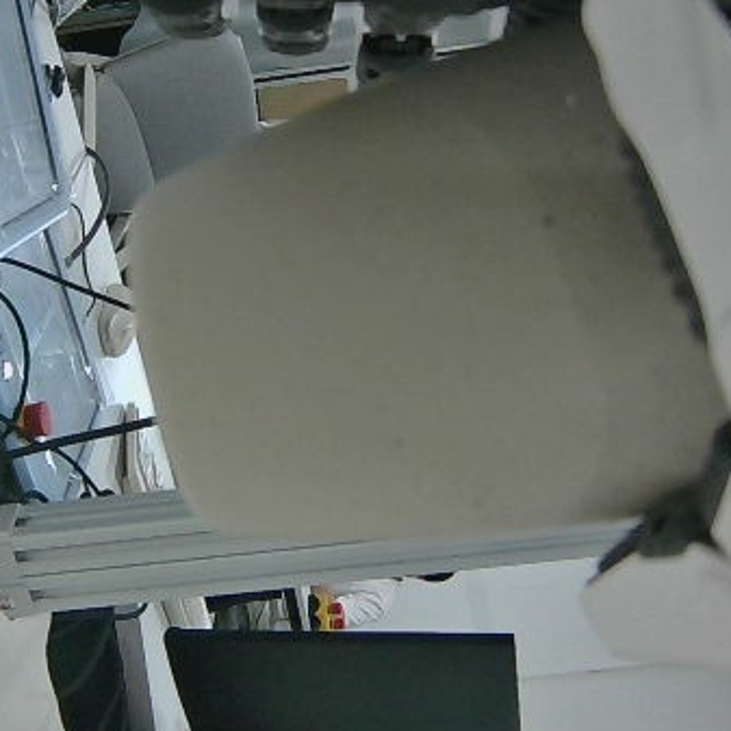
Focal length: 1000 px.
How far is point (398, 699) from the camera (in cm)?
93.1
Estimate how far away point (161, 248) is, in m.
0.126
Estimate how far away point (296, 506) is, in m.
0.124
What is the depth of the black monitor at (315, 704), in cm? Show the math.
Physical span ≈ 31.8 cm
Edge pixels: (183, 704), (517, 704)
Span in the image = 517 - 183 = 334 px
Depth = focal length × physical span / span in the image = 1000 × 31.8 / 334 = 95.2 cm
